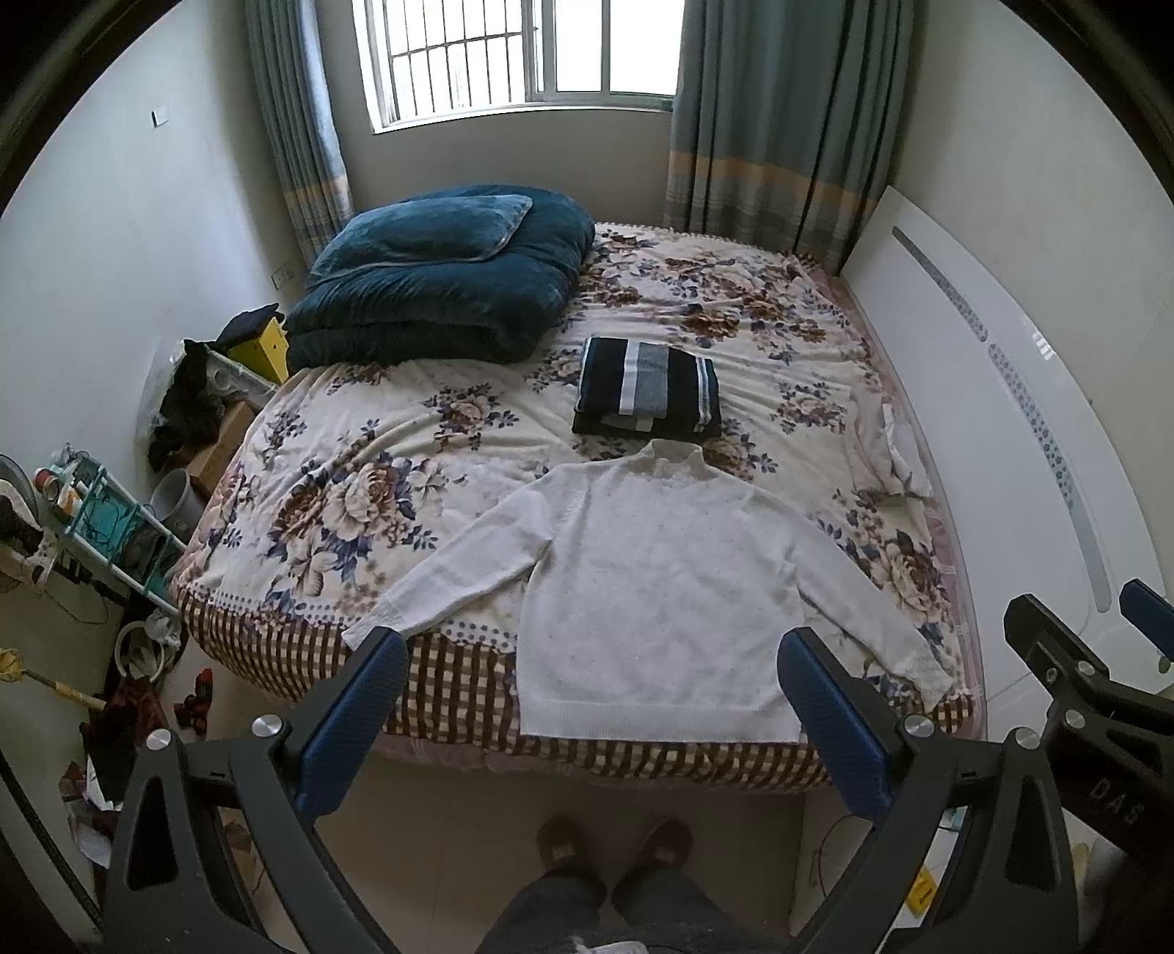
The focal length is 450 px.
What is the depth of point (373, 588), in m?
0.72
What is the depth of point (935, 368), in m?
0.97
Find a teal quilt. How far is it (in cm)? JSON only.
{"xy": [441, 287], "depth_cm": 93.8}
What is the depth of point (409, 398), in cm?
98.7
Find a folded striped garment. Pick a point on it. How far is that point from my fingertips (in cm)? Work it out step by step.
Where the fingertips would meet: pixel (593, 614), depth ≈ 13.1 cm
Folded striped garment: pixel (646, 386), depth ≈ 92.5 cm
Forward = object depth − fingertip depth = 92.5 − 13.1 = 79.4 cm
Right of the fingertips ≈ 11.0 cm
Down from the fingertips ≈ -26.5 cm
Total distance = √(forward² + right² + down²) = √(79.4² + 11.0² + (-26.5)²) = 84.4 cm
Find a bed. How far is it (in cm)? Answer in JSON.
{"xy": [353, 470], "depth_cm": 87.3}
